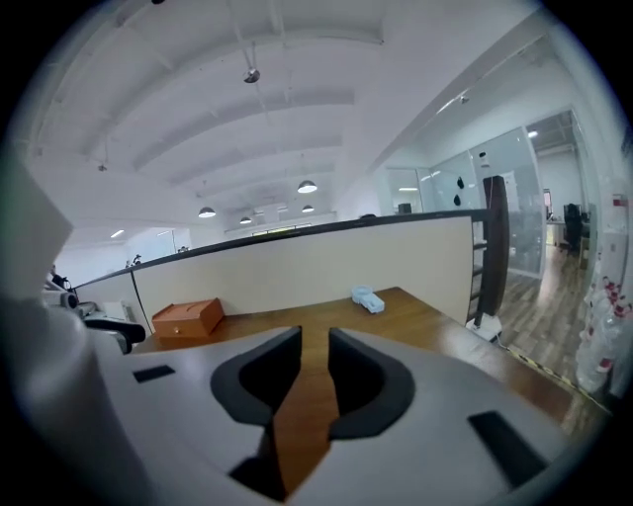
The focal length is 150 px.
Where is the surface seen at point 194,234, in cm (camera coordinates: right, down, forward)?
(-434.2, -66.6, 432.6)

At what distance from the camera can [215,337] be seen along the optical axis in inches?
14.57

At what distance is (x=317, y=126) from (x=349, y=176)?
1.510m

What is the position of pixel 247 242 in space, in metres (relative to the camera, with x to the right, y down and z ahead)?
(-0.252, -0.039, 0.502)

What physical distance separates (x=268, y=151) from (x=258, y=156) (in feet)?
1.047

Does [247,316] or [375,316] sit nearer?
[375,316]

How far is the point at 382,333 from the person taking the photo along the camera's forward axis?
0.317m

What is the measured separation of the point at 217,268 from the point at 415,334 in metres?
0.654

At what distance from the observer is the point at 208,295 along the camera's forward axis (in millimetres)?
501

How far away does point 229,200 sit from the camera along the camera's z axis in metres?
4.859

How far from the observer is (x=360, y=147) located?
107.40 inches

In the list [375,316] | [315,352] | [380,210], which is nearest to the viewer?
[315,352]

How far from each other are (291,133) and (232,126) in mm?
1325

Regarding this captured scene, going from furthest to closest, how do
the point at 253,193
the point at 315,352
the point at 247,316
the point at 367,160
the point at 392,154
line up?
the point at 253,193 → the point at 367,160 → the point at 392,154 → the point at 247,316 → the point at 315,352

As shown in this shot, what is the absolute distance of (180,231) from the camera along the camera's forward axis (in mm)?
3876

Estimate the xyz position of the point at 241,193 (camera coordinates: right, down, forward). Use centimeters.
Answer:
(-271.0, -214.6, 473.7)

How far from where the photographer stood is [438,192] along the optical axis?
3063 mm

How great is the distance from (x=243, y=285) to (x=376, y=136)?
2.950 m

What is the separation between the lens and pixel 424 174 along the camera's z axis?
3118 mm

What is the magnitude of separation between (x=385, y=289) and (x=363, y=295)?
0.466ft

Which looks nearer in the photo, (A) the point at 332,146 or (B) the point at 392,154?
(B) the point at 392,154

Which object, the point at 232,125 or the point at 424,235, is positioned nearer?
the point at 424,235

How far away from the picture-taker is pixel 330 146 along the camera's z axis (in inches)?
142.90
